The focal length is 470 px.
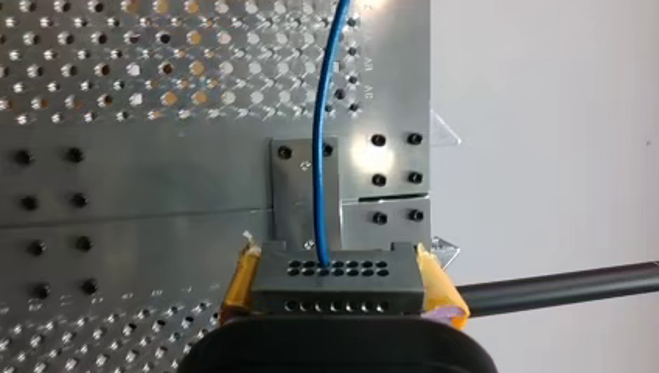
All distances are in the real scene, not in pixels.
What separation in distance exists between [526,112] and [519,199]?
0.08m

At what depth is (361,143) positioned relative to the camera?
0.35m

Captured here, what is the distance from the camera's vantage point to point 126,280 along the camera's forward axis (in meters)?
0.33

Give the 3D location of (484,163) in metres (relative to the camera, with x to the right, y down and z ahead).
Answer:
(0.138, -0.032, 0.423)

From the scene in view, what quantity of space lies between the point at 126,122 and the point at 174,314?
14.1 centimetres

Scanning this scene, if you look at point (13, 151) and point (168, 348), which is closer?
point (13, 151)

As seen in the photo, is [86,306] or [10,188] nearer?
[10,188]

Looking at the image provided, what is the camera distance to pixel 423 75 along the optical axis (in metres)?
0.36

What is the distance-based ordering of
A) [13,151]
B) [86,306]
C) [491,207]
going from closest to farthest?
[13,151] → [86,306] → [491,207]

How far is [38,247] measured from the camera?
317mm

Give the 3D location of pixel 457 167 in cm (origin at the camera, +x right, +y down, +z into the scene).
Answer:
(11.3, -2.9, 41.9)

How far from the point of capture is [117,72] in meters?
0.31

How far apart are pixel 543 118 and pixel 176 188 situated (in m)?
0.32

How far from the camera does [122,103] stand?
12.45 inches

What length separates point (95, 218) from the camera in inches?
12.69

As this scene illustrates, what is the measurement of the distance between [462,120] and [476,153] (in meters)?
0.03

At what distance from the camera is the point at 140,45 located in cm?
31.4
